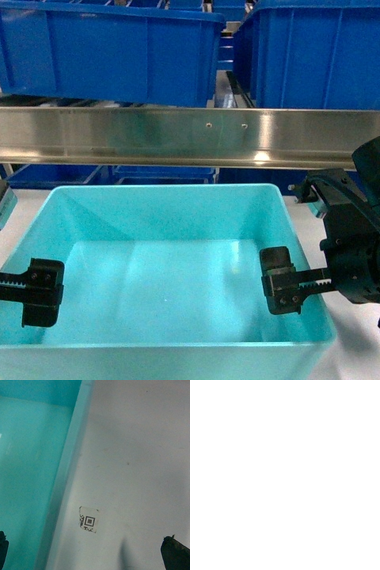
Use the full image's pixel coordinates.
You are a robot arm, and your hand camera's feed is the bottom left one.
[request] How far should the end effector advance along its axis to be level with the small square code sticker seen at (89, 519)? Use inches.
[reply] 2.1 inches
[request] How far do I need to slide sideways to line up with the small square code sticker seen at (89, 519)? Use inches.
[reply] 0.4 inches right
